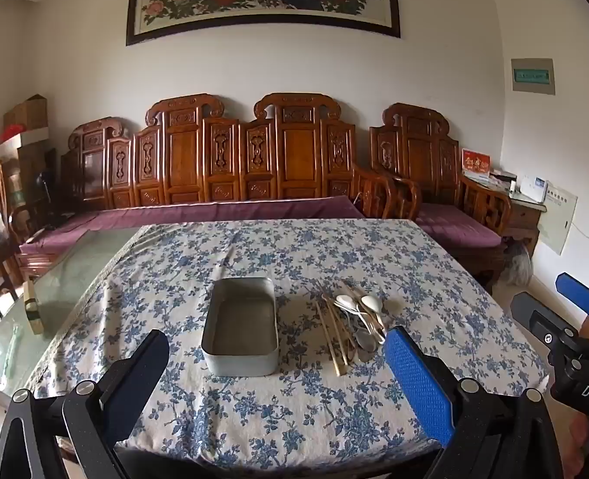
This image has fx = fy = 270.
(1) Guess how far the empty grey metal box at (241,327) is from the lens.
Solution: That's 48.5cm.
(2) camera to the blue-flowered tablecloth at (277,403) distance pls
Solution: It's about 34.2cm away.
(3) I'm checking: the carved wooden sofa at (234,164) further than 74cm from the camera?
Solution: yep
(4) Depth of the spot at (339,57) from the viewer?
Solution: Maybe 139.8cm.
(5) what depth is the spot at (322,246) at
Solution: Roughly 80.0cm.
